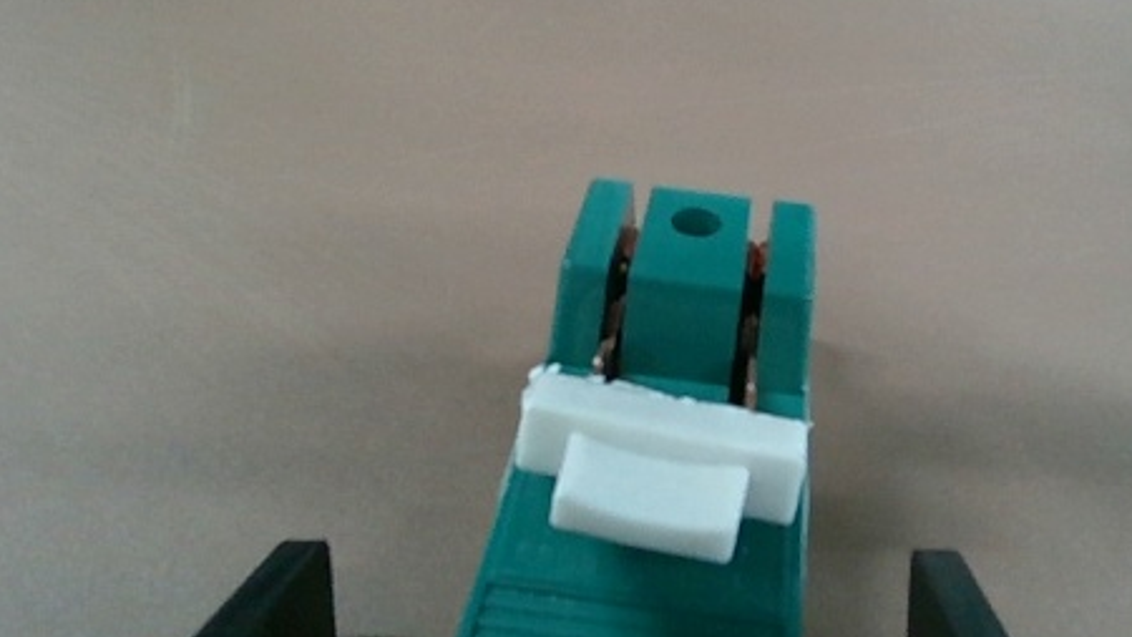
What's the z-distance of the white lever at (660, 474) from the camera in centimeters? A rough figure will do. Answer in JSON.
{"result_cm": 12}
real length of the white lever at (660, 474) in centimeters? A rough figure will do. Answer in JSON.
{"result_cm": 2}
will need to grip the white lever at (660, 474), how wide is it
Use centimeters. A rough figure will do. Answer in JSON.
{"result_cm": 1}
